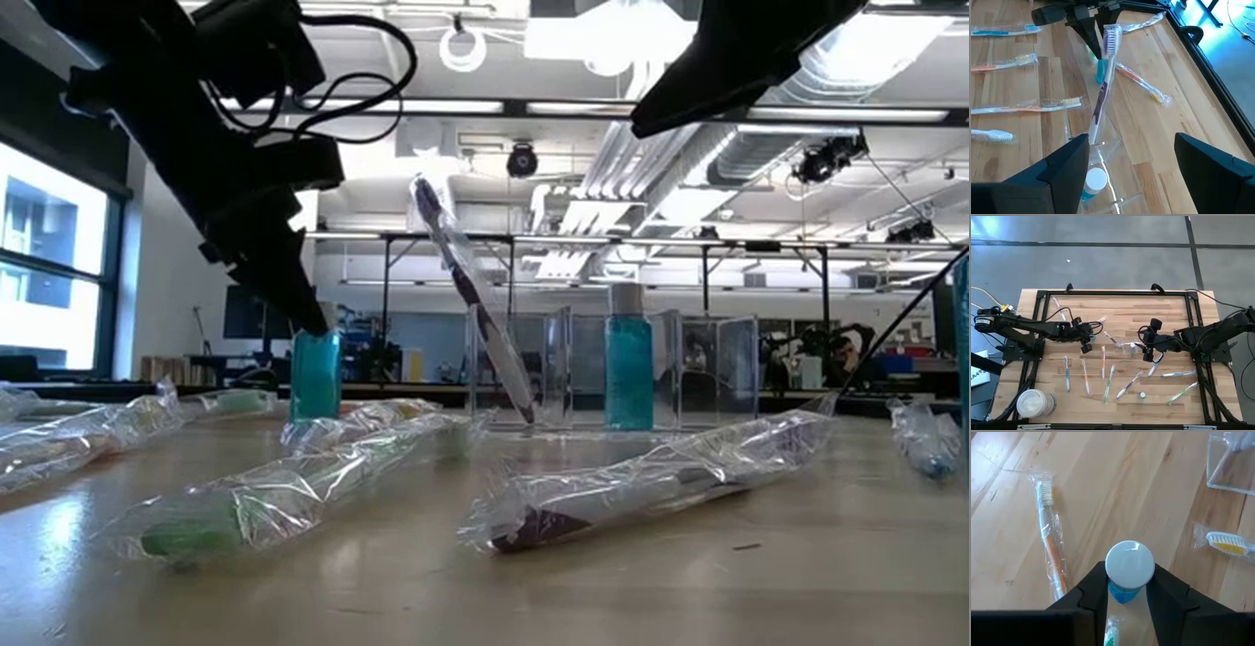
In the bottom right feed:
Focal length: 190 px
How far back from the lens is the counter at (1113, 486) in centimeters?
20.5 centimeters
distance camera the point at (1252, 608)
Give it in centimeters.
15.2 centimeters
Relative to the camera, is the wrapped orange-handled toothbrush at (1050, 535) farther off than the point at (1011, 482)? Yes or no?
no
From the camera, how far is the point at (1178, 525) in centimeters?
18.2 centimeters
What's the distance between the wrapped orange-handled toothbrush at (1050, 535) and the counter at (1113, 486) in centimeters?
8.5 centimeters
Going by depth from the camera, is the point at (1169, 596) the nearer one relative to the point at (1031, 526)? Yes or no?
yes
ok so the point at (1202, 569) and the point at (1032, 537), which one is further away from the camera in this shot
the point at (1032, 537)
